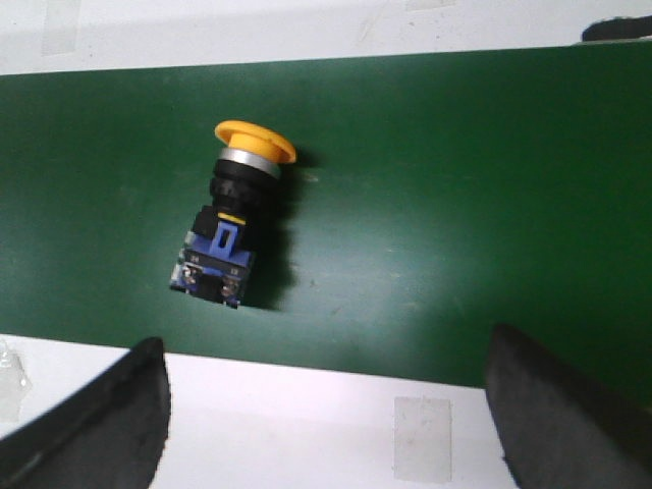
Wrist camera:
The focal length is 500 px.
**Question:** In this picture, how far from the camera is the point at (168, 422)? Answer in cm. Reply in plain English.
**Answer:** The distance between the lens and the point at (168, 422) is 11.4 cm.

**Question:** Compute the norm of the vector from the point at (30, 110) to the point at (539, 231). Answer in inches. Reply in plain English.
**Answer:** Measured point to point, the point at (30, 110) and the point at (539, 231) are 10.8 in apart.

